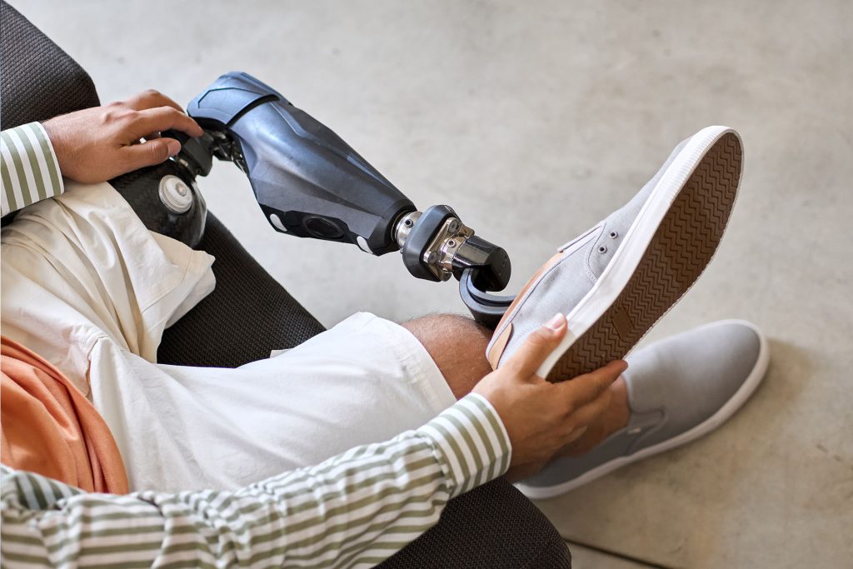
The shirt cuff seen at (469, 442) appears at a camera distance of one hundred centimetres.
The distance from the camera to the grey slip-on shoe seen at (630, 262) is one hundred seven centimetres.
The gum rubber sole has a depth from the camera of one hundred nine centimetres.
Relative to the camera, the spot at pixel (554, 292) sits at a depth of one hundred eleven centimetres.
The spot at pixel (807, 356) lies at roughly one hundred forty-three centimetres from the camera.
